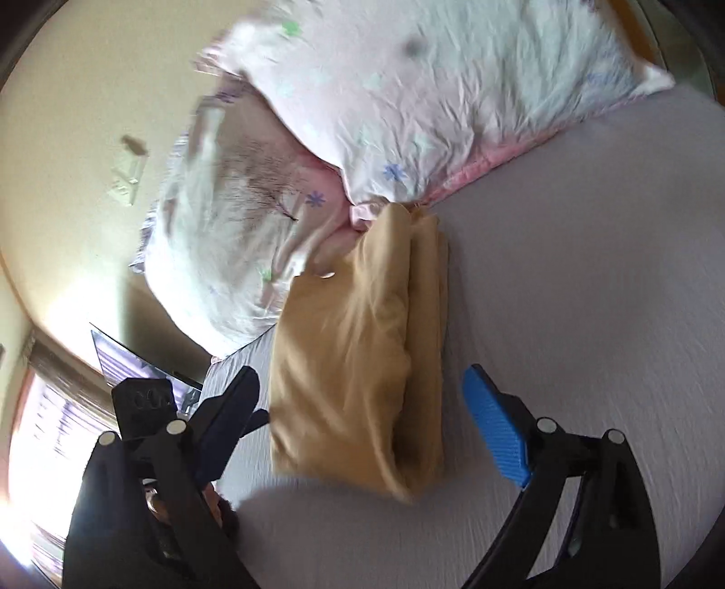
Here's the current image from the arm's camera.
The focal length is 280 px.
Which one is closer to the lens, the point at <364, 104> or the point at <490, 494>, in this image? Format: JSON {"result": "point at <490, 494>"}
From where this photo was taken, how far away is the point at <373, 77> (cm)? Format: JSON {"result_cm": 19.5}
How much larger is the depth of the point at <212, 231> than that of the point at <556, 204> (cm)? Format: JSON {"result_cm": 17.2}
Distance of the point at <514, 110> from the lens (cm)? Format: JSON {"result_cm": 19.5}
distance camera the point at <492, 263>
(Unit: cm) Format: JSON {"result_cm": 20.9}
Give me the direct distance from the point at <212, 231> to the point at <490, 494>. (Unit: cm) Format: JSON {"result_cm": 42.7}
